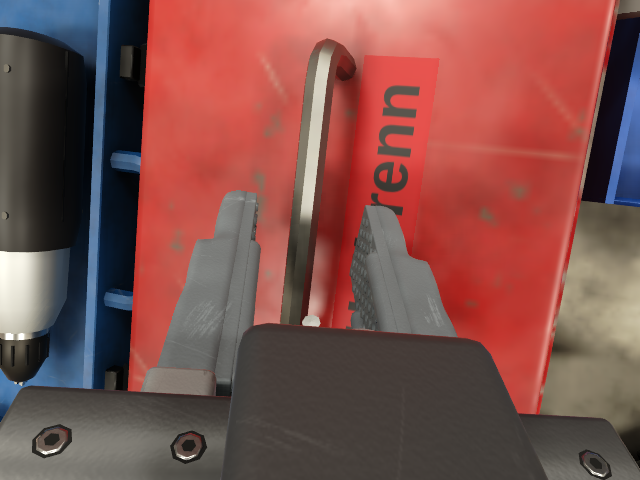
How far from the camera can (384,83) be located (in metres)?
0.176

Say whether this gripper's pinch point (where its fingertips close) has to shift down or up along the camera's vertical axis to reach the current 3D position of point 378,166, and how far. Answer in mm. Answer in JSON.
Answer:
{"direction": "up", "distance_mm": 26}

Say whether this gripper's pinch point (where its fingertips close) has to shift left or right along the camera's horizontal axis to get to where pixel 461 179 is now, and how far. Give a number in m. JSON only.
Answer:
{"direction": "right", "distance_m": 0.057}

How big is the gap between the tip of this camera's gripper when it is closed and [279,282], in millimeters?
46

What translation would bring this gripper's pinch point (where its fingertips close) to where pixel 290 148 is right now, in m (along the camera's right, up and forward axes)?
(-0.007, 0.035, 0.031)

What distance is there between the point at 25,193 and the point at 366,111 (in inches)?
11.76

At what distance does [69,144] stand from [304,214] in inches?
12.02

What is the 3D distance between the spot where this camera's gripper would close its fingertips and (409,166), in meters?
0.050

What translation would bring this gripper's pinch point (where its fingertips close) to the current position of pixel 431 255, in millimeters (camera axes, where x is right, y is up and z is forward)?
(48, -8, 21)

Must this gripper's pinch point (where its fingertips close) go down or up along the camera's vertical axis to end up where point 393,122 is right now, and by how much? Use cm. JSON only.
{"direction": "up", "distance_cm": 4.3}

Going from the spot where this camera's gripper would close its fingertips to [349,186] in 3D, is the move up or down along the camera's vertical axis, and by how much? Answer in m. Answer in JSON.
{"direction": "up", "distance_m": 0.019}

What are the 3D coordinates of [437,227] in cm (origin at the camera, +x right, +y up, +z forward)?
(4.5, 0.5, 17.7)

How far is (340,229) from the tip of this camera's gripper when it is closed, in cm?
3.2

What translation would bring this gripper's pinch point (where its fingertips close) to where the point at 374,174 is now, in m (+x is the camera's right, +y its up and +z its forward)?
(0.026, 0.023, 0.023)

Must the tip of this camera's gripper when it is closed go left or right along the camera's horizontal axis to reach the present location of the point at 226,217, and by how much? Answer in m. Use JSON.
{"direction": "left", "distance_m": 0.022}

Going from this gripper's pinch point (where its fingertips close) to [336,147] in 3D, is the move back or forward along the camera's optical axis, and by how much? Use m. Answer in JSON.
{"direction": "forward", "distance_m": 0.026}

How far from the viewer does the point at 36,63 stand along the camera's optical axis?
0.344 m

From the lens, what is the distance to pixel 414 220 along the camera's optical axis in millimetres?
179

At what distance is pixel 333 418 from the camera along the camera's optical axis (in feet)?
0.150

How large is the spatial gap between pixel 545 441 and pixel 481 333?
0.107 m
